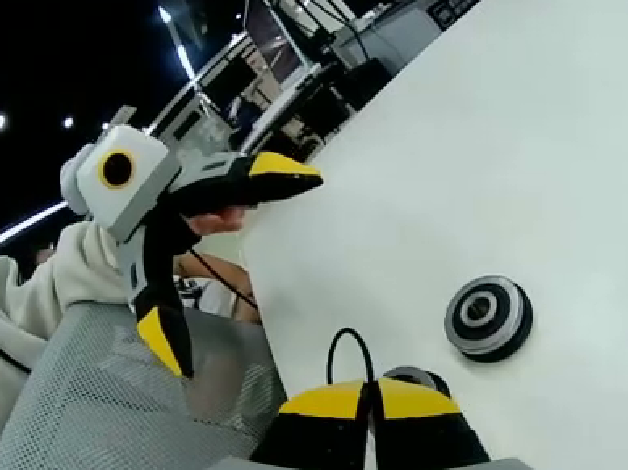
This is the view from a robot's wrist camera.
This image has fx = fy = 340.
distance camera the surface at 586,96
7.4 inches.

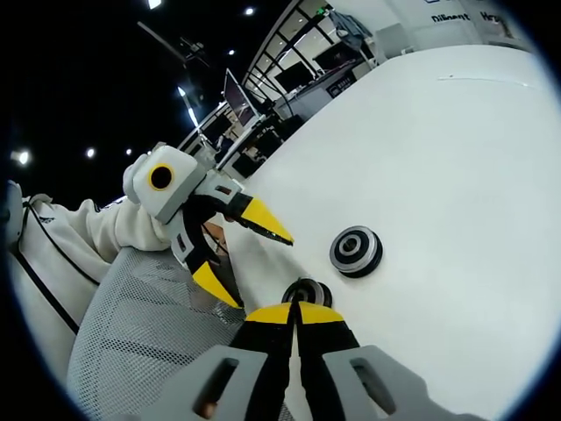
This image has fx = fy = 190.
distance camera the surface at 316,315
3.4 inches.

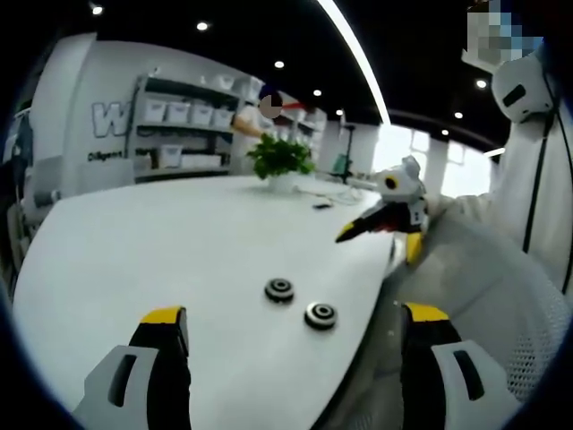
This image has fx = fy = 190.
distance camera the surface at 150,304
7.4 inches.

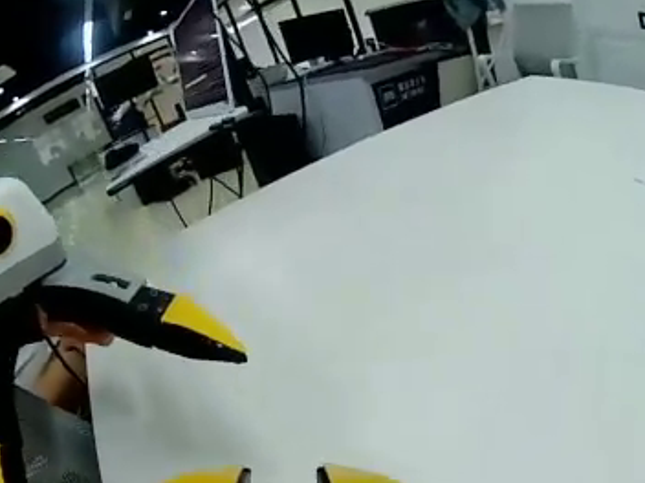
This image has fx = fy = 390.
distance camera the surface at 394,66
77.4 inches.

